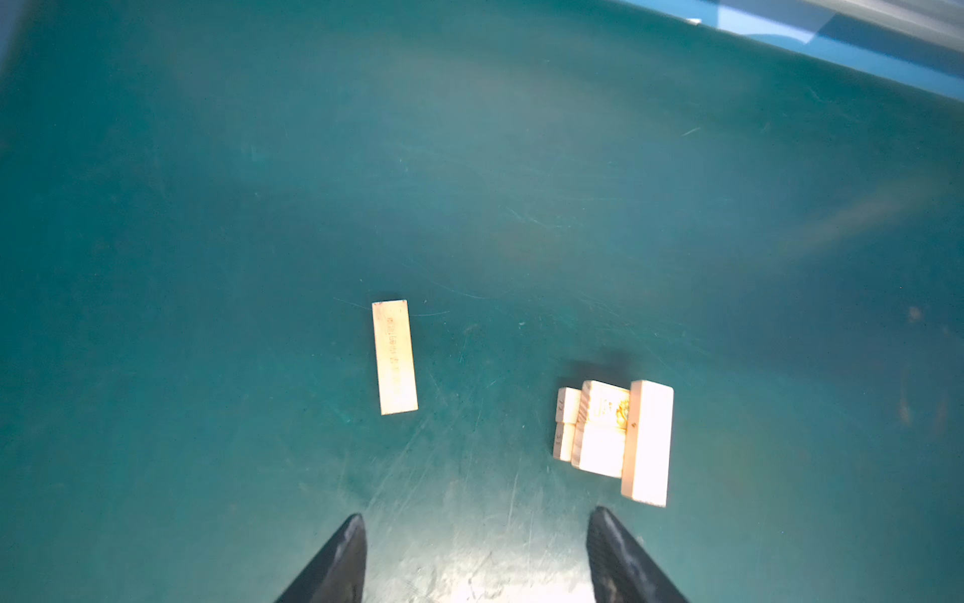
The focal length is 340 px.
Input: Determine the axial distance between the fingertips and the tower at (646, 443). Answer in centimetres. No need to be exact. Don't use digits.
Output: Eleven centimetres
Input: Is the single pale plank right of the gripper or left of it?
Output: Left
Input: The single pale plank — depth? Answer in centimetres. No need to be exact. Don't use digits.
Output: Twenty-four centimetres
